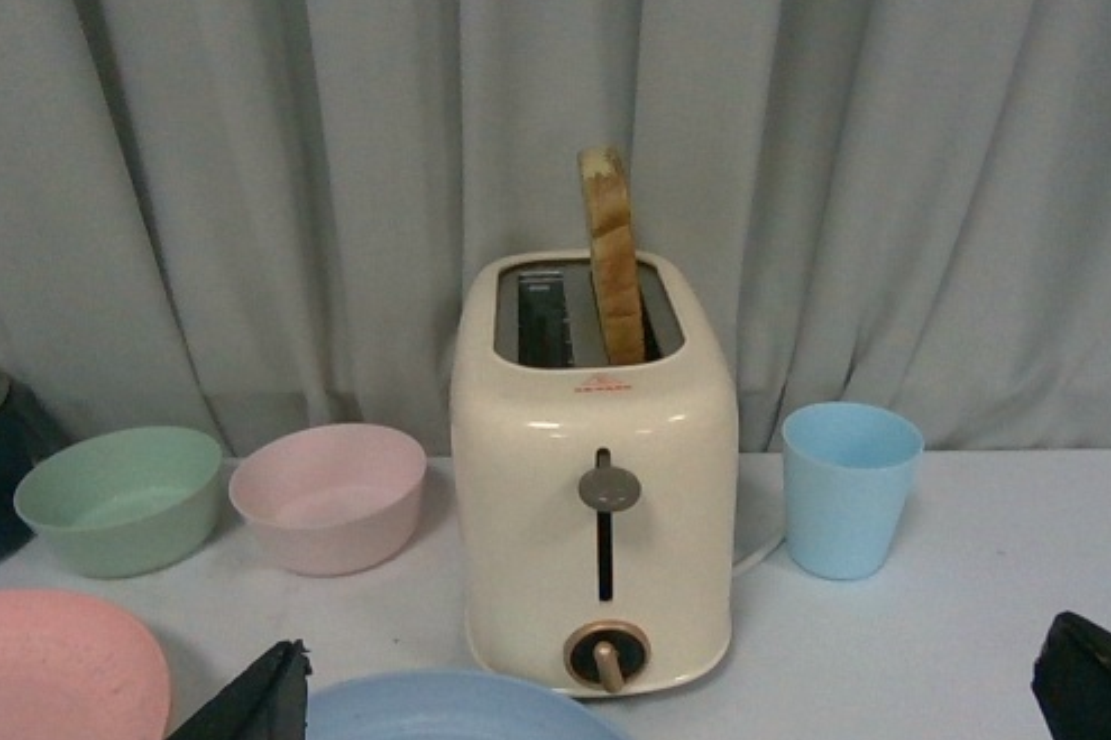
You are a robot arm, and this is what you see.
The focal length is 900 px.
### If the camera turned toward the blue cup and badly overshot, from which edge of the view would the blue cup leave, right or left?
left

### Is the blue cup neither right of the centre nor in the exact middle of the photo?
no

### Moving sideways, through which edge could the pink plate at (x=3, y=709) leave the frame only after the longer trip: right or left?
right

